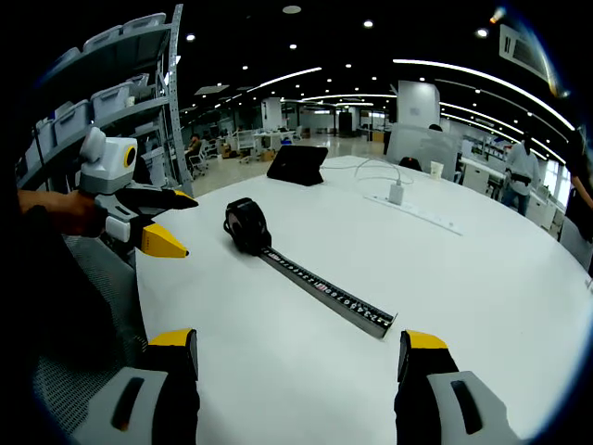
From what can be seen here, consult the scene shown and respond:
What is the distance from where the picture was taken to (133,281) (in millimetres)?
283

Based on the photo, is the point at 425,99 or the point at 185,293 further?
the point at 425,99

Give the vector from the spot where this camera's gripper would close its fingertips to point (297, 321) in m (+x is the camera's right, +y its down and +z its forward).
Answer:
(-0.006, 0.040, 0.092)

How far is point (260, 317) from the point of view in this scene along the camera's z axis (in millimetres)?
223

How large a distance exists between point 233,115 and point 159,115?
4.898 m

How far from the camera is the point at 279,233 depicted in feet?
1.265

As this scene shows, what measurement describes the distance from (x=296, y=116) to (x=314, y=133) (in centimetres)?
76.1

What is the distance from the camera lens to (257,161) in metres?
4.112

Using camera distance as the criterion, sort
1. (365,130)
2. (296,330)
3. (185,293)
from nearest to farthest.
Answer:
(296,330) → (185,293) → (365,130)

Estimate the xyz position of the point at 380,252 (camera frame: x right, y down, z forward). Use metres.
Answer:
(0.140, 0.029, 0.318)

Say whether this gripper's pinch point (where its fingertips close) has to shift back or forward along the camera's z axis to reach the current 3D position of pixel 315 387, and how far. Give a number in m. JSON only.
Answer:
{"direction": "forward", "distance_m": 0.022}

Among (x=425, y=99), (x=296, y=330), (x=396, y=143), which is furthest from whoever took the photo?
(x=425, y=99)

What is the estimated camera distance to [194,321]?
8.43 inches

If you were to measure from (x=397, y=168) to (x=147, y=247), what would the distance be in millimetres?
1007

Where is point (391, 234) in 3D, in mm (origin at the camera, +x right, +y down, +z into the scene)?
(186, -3, 365)

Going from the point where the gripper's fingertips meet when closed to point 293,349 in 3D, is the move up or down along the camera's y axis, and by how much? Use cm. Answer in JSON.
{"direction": "down", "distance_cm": 6.0}

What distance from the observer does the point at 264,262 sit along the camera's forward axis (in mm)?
311

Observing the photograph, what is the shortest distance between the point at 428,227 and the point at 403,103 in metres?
5.104

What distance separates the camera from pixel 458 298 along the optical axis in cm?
21.3

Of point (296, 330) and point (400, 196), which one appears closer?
point (296, 330)

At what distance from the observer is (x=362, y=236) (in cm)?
36.0

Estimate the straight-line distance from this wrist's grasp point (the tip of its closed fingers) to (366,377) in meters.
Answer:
0.105

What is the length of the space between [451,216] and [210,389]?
626 millimetres

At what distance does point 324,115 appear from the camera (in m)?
4.773

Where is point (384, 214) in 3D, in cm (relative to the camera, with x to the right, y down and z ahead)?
(20.5, -5.0, 43.6)

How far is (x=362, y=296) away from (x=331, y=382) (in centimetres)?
12.4

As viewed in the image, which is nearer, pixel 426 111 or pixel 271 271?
pixel 271 271
